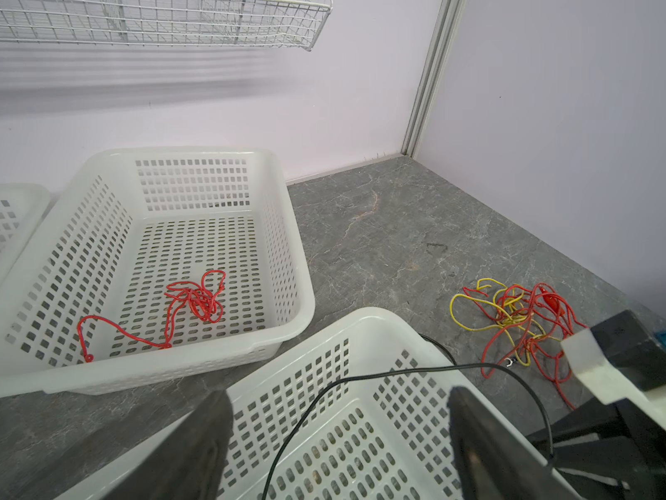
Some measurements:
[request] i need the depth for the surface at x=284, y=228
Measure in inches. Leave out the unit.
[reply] 13.9
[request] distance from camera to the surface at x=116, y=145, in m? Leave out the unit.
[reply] 0.427
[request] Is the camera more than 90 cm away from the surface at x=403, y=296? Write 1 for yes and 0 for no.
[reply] 0
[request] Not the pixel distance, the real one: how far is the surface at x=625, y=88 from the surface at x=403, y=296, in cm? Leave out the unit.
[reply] 50.9
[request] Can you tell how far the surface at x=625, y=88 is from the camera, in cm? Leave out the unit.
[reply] 46.9
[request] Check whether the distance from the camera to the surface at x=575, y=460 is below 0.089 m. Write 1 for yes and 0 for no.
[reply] 0
